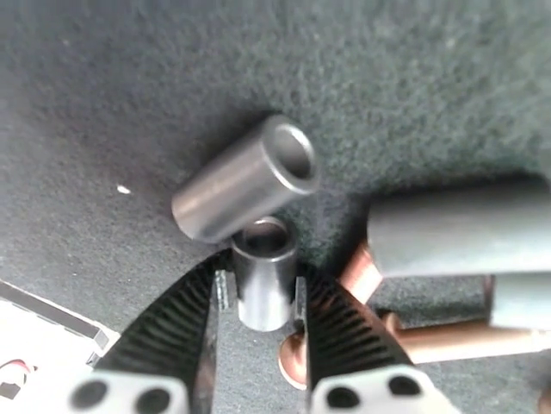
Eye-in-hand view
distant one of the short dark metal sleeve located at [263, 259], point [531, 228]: The short dark metal sleeve located at [263, 259].
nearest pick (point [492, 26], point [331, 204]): Point [492, 26].
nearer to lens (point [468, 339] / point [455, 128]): Point [455, 128].
